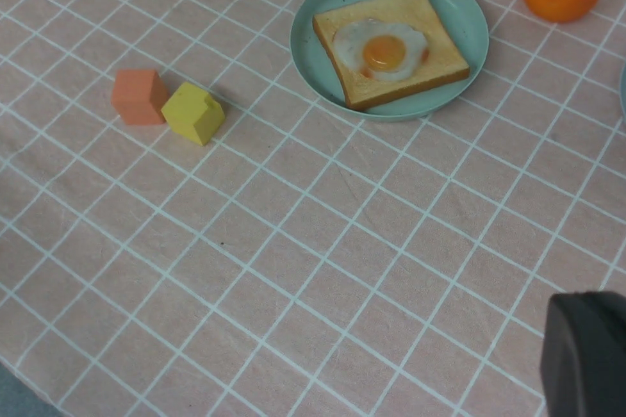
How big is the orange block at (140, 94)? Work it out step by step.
Real span ≈ 4.9 cm
Endpoints: (140, 69), (140, 124)
Span in the image = 124 − 69 = 55 px
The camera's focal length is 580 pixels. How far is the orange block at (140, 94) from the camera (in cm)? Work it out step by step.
Distance = focal length × real span / span in the image = 580 × 4.9 / 55 = 51.7 cm
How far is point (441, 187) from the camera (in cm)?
49.7
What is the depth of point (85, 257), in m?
0.481
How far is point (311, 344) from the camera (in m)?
0.440
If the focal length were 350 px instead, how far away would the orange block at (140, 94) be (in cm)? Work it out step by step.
Distance = focal length × real span / span in the image = 350 × 4.9 / 55 = 31.2 cm
